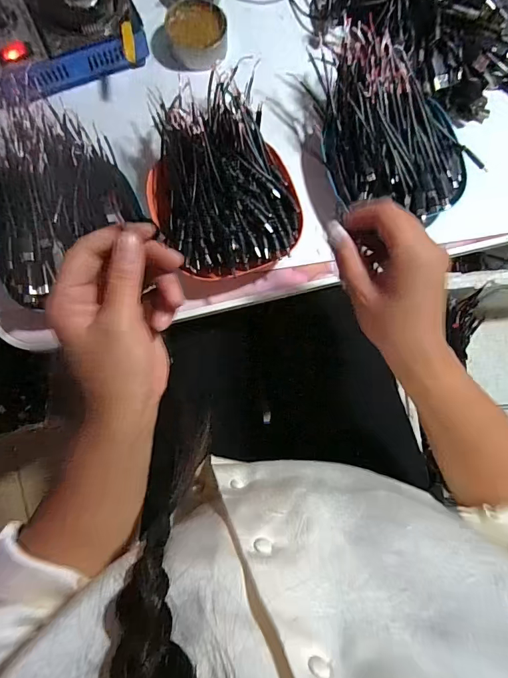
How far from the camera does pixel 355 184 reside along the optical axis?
403 mm

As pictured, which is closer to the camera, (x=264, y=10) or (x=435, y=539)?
(x=435, y=539)

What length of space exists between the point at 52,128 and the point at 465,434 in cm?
43.5

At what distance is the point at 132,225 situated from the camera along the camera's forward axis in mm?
266

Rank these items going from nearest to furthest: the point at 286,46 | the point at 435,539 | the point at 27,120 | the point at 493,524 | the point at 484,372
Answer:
the point at 435,539
the point at 493,524
the point at 27,120
the point at 286,46
the point at 484,372

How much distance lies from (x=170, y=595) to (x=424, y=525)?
167 mm

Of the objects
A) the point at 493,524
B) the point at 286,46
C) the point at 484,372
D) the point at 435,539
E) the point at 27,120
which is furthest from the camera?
the point at 484,372

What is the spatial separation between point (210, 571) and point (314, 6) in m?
0.571

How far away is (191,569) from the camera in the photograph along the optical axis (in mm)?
248

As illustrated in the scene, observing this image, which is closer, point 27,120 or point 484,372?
point 27,120

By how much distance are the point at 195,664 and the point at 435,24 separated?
1.767ft

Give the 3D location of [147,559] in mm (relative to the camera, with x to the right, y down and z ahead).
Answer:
(-66, 136, 255)

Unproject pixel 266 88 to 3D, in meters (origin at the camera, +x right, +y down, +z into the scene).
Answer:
(0.014, -0.271, 0.447)

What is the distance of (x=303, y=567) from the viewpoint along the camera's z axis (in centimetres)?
24.5

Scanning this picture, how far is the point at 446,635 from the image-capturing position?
208 mm

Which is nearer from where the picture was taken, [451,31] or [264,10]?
[451,31]

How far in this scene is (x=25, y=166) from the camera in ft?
1.170

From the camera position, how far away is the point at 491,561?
24.5 centimetres

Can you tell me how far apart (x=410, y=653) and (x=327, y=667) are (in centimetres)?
4.1

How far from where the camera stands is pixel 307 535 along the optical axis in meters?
0.268

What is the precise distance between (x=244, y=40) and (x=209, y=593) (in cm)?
52.1

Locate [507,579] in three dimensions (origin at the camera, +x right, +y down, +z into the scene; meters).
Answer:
(0.142, 0.135, 0.232)

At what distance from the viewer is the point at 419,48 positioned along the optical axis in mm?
408
